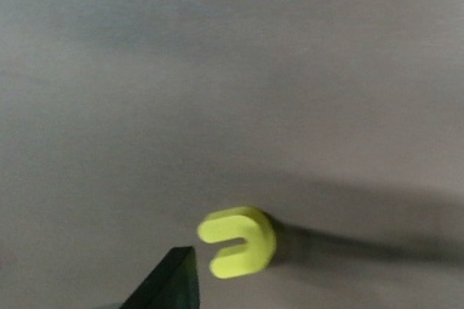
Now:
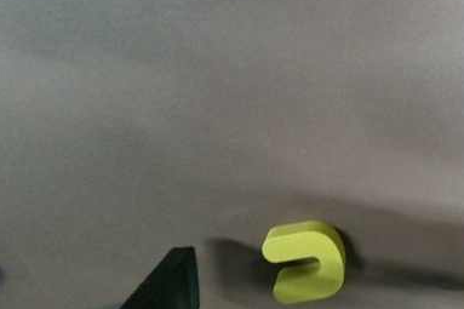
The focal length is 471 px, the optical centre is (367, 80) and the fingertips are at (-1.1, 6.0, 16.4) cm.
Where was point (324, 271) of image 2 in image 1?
[250, 250]
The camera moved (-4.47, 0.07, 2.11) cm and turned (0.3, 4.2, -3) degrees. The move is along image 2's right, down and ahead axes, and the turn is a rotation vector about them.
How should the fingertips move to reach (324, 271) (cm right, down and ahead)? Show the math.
In image 1: (250, 250)
Lens distortion: small
With the camera's turn undone = (250, 250) rotated by (-0.3, -4.2, 3) degrees = (203, 249)
Parallax in x = 203 - 324 = -121 px
Pixels from centre = 203 - 367 = -164 px
Depth = (focal length * move right - pixels from centre * move ahead) / parallax = (471 * (-4.47) - (-164) * 2.11) / (-121) = (-2105.37 - (-346.04)) / (-121) = -1759.33 / (-121) = 14.5 cm
Right of the camera = (x - centre x) * depth / focal length = (324 - 367) * 14.5 / 471 = -1.3 cm
Down from the camera = (y - centre y) * depth / focal length = (271 - 80) * 14.5 / 471 = 5.9 cm
Offset = (right, down, depth) - fingertips = (-1.3, 5.9, 14.5) - (-1.1, 6.0, 16.4) = (-0.2, -0.1, -1.9) cm
If I closed now, would that point be between the fingertips? yes
